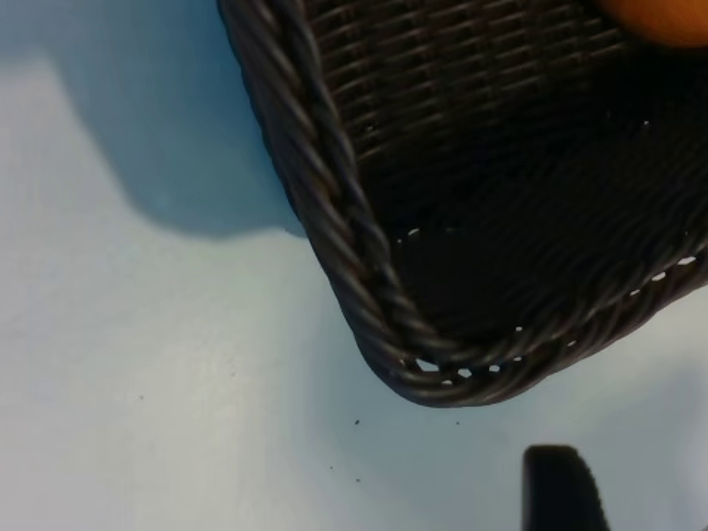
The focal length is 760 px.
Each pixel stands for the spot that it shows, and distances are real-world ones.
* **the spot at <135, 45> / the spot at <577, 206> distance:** 13.9 centimetres
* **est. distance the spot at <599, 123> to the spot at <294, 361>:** 13.4 centimetres
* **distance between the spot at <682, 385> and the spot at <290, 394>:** 18.7 centimetres
